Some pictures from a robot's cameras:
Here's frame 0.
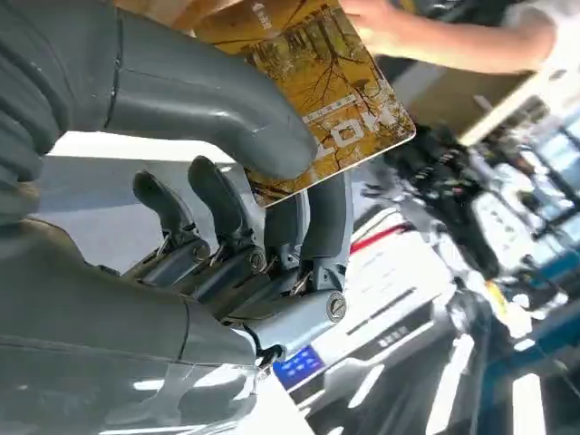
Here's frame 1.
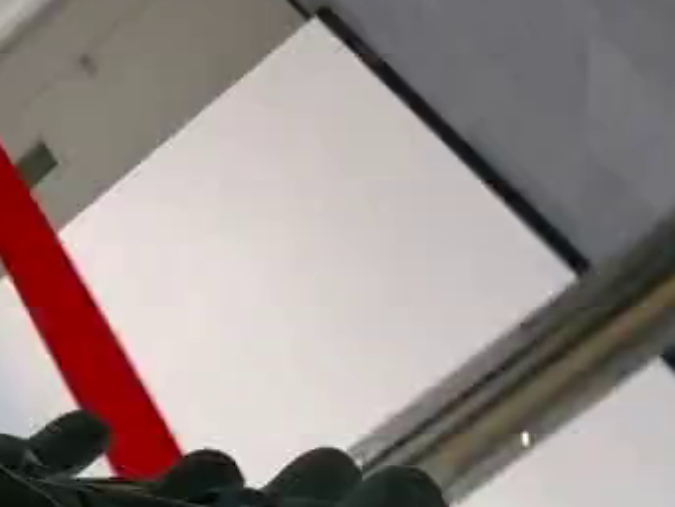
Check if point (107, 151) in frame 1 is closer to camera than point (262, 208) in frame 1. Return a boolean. False
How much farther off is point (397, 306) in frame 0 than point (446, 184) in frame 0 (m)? 5.97 m.
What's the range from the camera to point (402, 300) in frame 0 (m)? 7.90 m.
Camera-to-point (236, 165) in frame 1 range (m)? 3.24 m.
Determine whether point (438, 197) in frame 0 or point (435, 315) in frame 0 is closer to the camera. Point (438, 197) in frame 0.
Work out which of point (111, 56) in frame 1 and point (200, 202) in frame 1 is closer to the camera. Point (200, 202) in frame 1.
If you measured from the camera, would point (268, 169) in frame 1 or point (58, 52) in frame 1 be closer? Point (268, 169) in frame 1.
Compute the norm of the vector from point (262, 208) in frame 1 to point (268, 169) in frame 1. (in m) 0.16 m.
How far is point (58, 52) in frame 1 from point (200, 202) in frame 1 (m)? 1.41 m.
